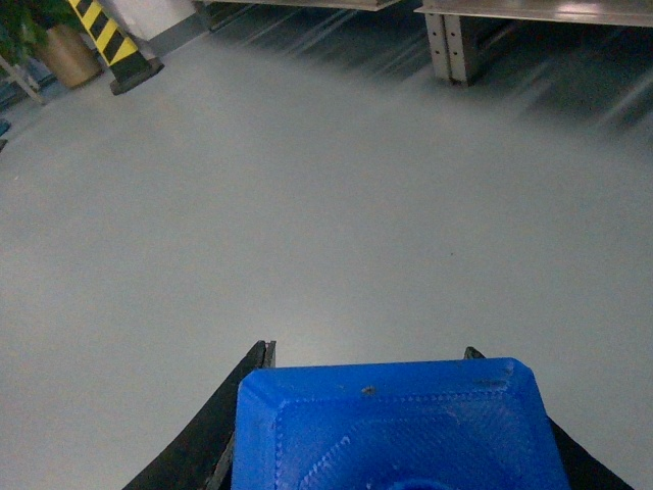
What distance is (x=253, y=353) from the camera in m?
0.092

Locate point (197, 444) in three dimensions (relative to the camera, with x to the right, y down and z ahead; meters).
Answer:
(-0.021, 0.029, 0.063)

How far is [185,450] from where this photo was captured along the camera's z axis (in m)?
0.068

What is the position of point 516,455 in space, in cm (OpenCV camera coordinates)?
(2.7, 3.0, 6.0)

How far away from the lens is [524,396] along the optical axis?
6.4cm

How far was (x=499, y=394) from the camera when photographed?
0.065 meters

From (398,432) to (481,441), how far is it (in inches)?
0.48

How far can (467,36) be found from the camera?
1150mm

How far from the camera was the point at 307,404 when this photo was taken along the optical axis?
62mm

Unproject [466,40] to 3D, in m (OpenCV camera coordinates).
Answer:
(0.372, -0.607, 1.152)

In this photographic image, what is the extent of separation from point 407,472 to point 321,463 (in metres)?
0.012

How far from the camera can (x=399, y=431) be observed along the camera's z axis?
0.060 meters

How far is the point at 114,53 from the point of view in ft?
8.188

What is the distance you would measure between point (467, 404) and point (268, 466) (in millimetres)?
31

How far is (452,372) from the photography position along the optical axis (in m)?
0.066

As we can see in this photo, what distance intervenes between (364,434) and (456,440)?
0.014 meters
